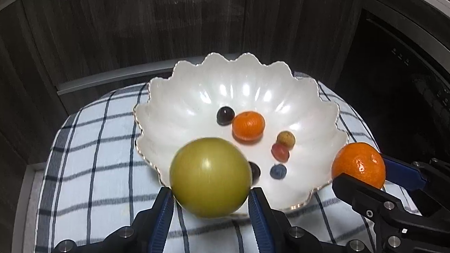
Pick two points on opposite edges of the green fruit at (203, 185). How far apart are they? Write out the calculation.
Actual size ≈ 4.2 cm
Endpoints: (183, 207), (237, 148)
Apparent size = sqrt((237 - 183)^2 + (207 - 148)^2) = 80 px
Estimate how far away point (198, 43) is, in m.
0.54
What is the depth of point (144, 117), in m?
0.27
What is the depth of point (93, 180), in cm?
26.3
